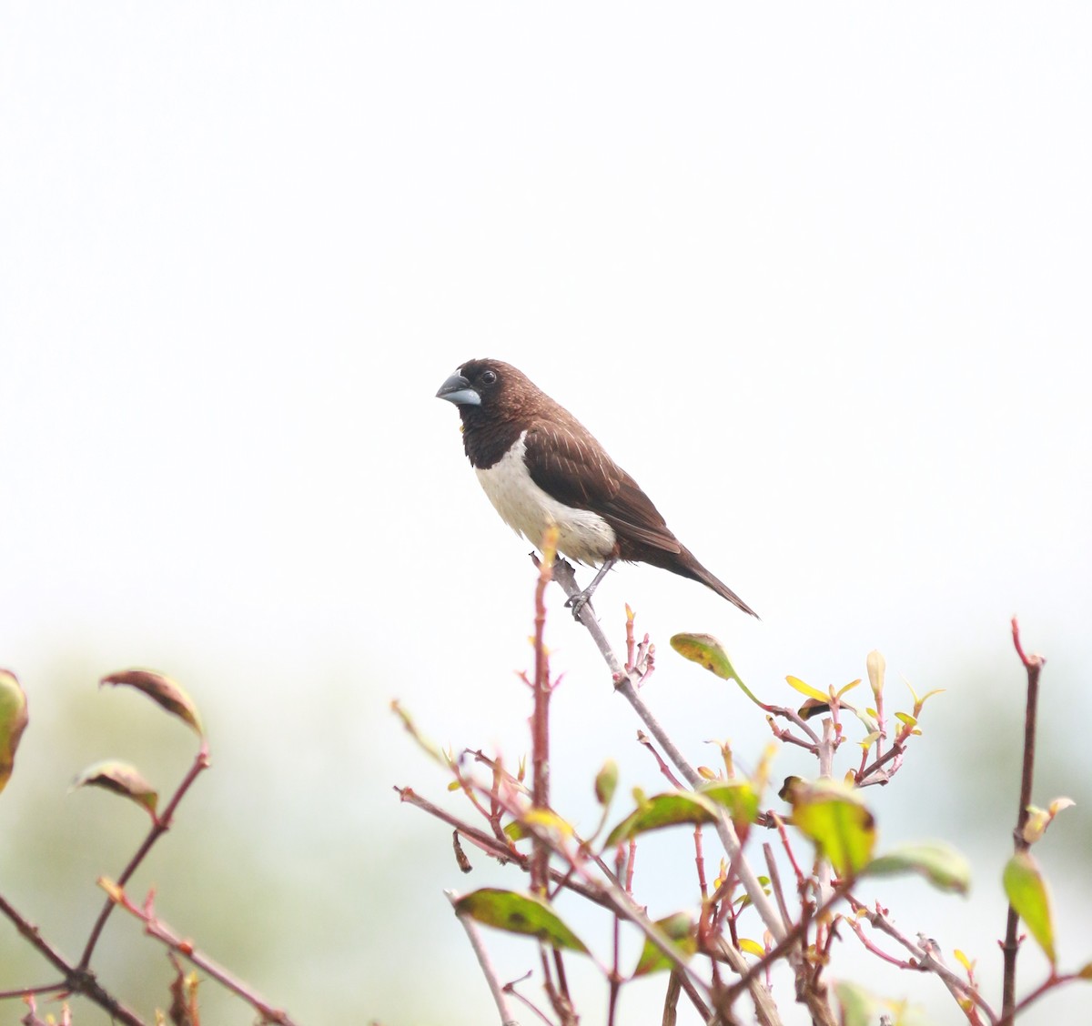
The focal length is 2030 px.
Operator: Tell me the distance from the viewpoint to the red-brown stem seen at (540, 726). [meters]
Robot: Approximately 0.533m
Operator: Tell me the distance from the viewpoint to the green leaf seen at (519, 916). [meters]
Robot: Approximately 0.550m
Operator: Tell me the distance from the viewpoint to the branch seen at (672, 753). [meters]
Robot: Approximately 0.642m
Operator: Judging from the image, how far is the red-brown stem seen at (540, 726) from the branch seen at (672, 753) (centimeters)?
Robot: Approximately 11.8cm
